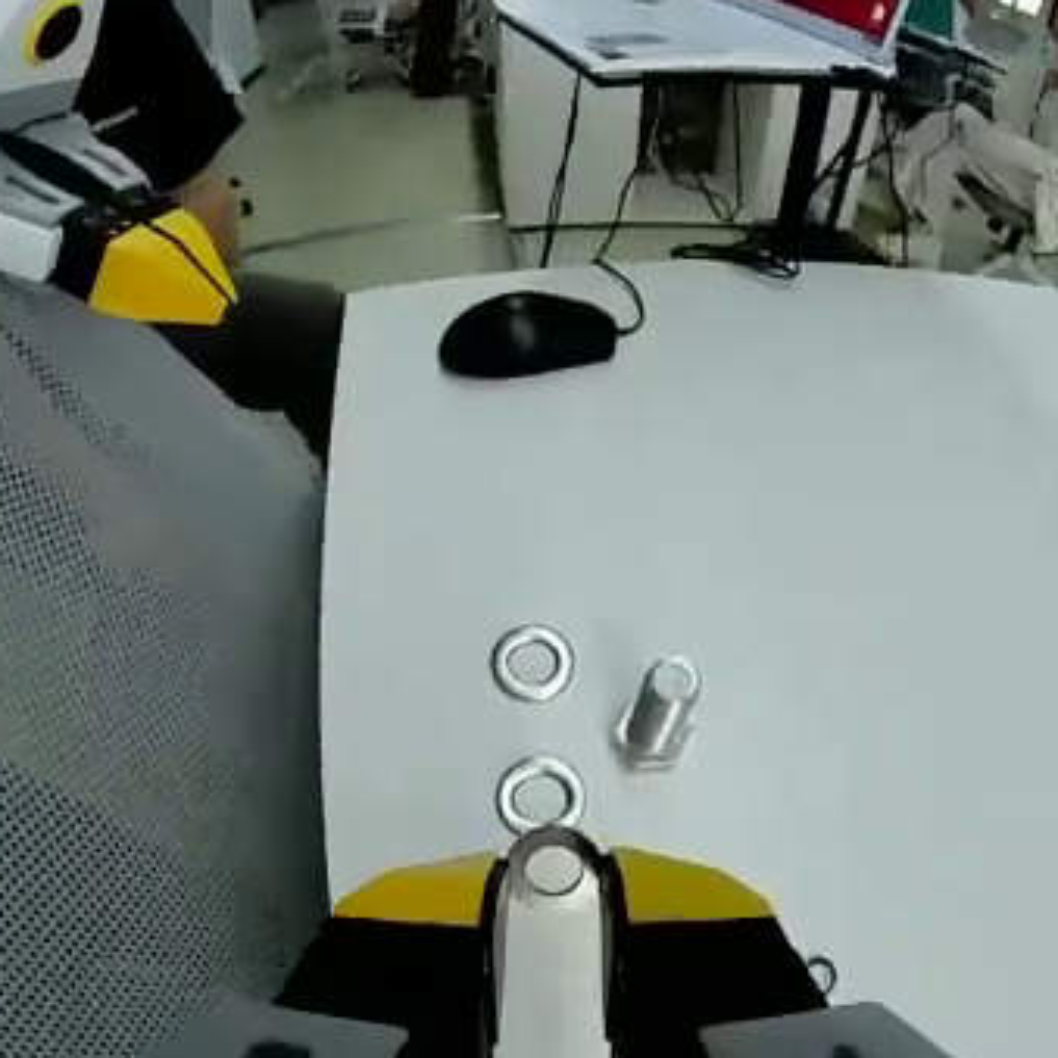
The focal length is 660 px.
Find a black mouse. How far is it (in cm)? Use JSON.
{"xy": [522, 329], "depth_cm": 38.4}
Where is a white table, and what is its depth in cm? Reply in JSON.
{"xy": [987, 600], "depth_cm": 30.2}
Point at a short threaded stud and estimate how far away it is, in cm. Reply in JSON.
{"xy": [660, 706], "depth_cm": 21.5}
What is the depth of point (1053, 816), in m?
0.232
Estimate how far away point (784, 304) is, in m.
0.447
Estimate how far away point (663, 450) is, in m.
0.361
